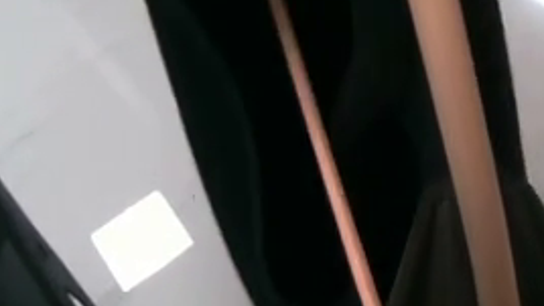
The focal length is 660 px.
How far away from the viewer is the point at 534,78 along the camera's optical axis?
119.7cm

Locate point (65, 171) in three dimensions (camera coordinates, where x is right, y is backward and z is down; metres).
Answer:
(-0.395, -1.402, 0.040)

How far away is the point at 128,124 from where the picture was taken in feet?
4.610

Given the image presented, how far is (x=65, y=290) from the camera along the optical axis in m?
0.420

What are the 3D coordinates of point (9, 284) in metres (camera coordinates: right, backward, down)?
(-0.151, -0.419, 0.079)

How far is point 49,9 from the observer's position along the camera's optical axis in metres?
1.615

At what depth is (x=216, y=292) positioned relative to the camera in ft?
3.885

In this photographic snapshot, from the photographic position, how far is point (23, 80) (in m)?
1.543

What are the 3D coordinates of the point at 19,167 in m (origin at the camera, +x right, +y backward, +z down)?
(-0.493, -1.442, 0.033)

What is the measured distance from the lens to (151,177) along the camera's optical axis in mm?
1332

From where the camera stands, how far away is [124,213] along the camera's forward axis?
1316 mm

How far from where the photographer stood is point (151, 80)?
4.736 feet
